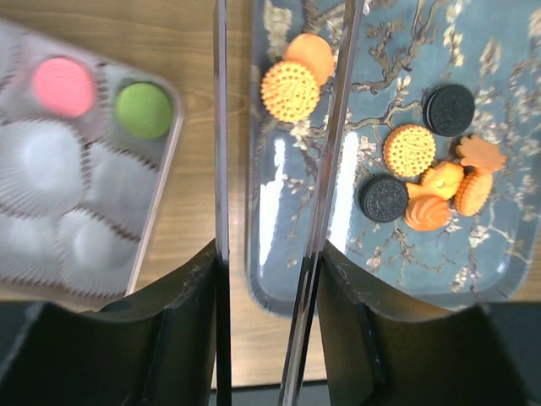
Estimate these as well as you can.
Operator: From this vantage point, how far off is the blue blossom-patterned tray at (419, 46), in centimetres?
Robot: 28.9 cm
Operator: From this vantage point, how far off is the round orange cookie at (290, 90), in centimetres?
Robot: 26.5 cm
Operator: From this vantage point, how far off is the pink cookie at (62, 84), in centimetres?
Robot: 24.5 cm
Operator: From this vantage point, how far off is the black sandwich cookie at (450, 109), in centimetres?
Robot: 29.5 cm
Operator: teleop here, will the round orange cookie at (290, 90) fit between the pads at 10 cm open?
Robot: yes
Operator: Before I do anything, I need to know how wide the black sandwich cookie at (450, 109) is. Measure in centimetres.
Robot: 4.7 cm
